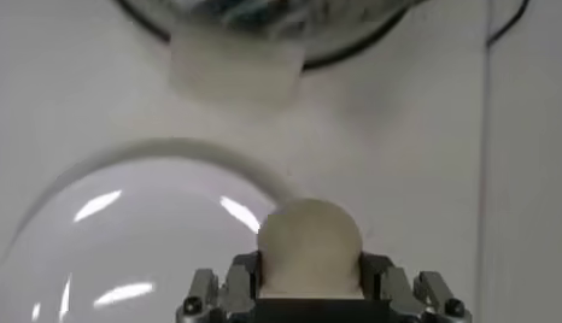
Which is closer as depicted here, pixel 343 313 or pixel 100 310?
pixel 343 313

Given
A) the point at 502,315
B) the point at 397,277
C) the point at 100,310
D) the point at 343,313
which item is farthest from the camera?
the point at 502,315

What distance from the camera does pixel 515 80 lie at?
1.637ft

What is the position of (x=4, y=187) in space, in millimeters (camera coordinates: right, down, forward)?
(-281, 26, 405)

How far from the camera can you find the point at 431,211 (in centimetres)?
46.4

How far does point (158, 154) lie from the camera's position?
1.408 feet

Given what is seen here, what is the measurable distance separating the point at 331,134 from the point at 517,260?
0.898 feet

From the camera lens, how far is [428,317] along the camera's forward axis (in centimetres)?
14.9

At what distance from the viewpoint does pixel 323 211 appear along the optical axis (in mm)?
235

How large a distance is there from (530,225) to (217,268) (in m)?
0.38

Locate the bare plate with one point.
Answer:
(117, 270)

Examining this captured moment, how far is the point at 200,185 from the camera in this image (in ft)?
1.36

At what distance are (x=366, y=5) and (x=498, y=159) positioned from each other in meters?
0.29

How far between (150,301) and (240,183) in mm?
153

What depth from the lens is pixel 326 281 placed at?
214 millimetres

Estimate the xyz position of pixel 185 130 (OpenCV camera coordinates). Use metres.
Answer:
(-0.105, -0.033, 0.436)

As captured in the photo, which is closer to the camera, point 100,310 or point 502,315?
point 100,310

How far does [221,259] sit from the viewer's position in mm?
422
